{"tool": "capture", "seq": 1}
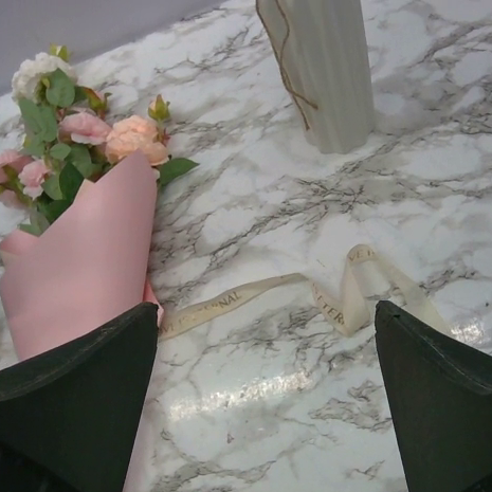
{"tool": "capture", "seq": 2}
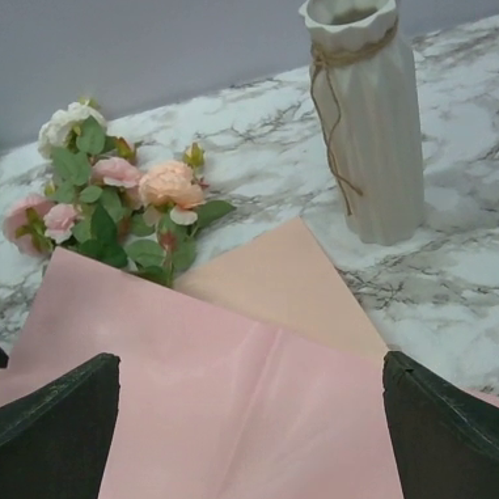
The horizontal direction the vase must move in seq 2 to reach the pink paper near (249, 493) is left.
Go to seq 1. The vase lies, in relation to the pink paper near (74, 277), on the right side of it in the image.
